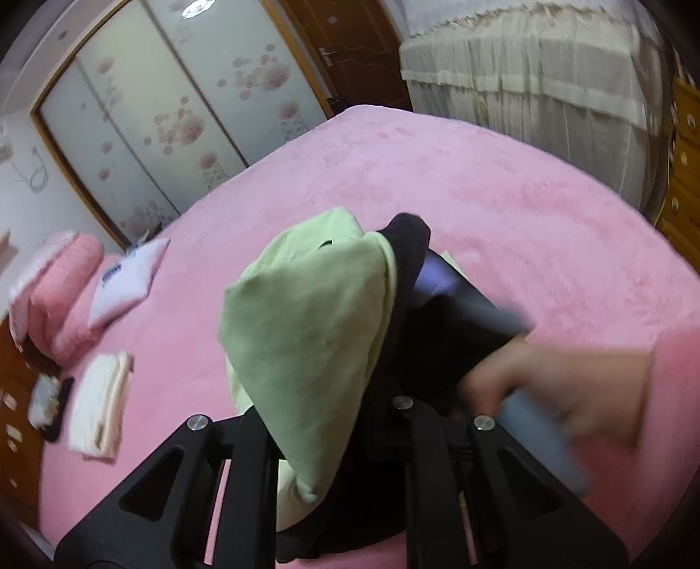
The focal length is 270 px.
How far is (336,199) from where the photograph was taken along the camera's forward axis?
1.933ft

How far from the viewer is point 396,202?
48.7 centimetres
